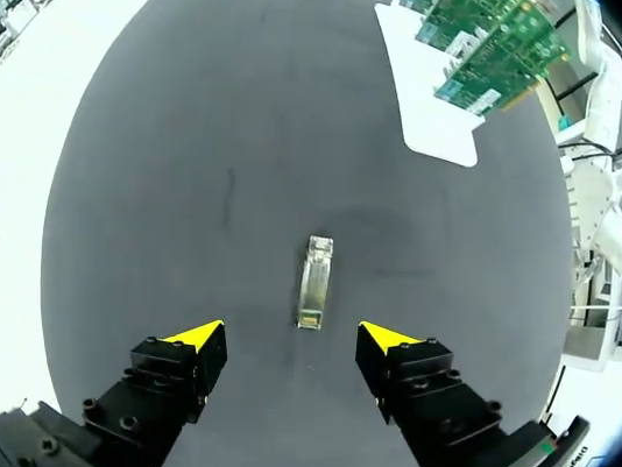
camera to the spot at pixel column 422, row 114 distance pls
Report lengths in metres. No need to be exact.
0.18
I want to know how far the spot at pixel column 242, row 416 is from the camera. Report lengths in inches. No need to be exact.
5
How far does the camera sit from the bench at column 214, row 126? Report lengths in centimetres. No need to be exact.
16
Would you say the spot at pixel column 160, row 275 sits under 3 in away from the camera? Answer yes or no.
no
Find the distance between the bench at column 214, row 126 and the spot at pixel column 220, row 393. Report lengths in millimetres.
187
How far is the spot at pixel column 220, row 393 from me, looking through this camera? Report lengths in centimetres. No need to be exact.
13
